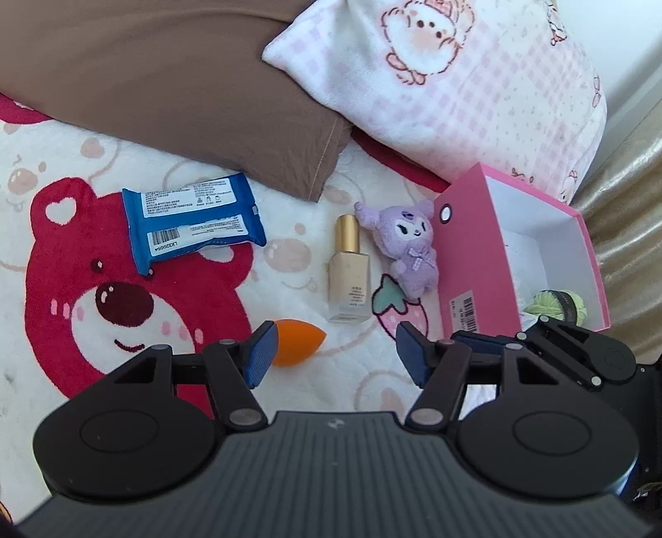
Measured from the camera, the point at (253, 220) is 11 inches away.
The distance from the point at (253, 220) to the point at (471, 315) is 9 inches.
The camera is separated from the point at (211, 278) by 10 inches.
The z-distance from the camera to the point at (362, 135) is 16 inches.
